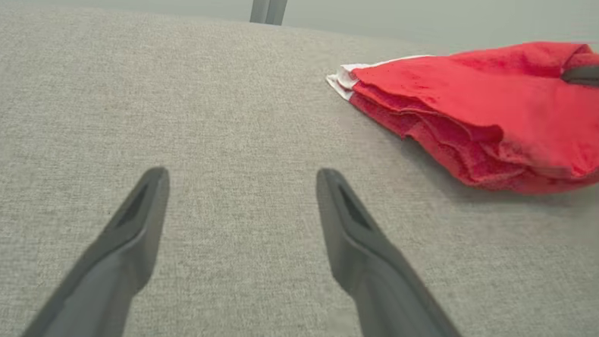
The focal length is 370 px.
Input: Let me know how far beyond the spot at 130,236 the spot at 205,313 sits along the viewing direction. Use cm. Leave out the unit.
Output: 7.0
Input: Tell me how far into the scene the spot at 25,87 sits, measured from the camera. Use cm. Leave out the unit.
Output: 20.9
Input: Which would the camera see as farther away: the spot at 528,199 or the spot at 258,275?
Output: spot at 528,199
Input: i need the depth for the spot at 252,299
Use cm. Leave out the unit.
Output: 15.9
